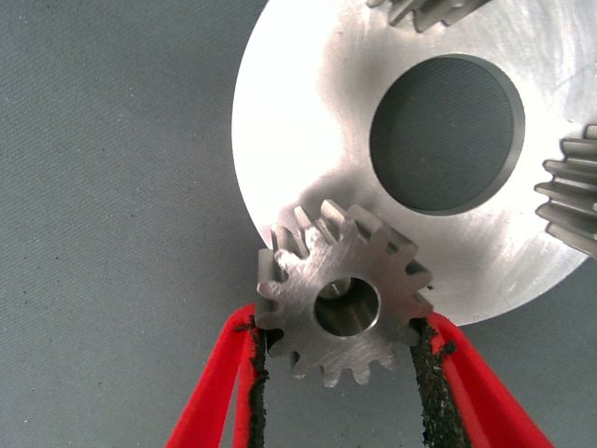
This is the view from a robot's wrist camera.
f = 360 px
How far is the silvery toothed gear near <342, 302> from me, looking through this camera?

The depth is 90 mm.

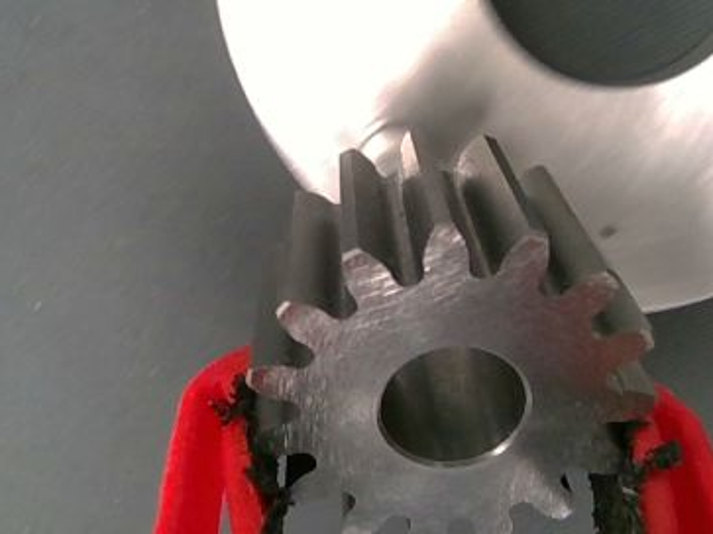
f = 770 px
How far is pixel <187, 148> from me, looking through this camera?

The depth is 138 mm.

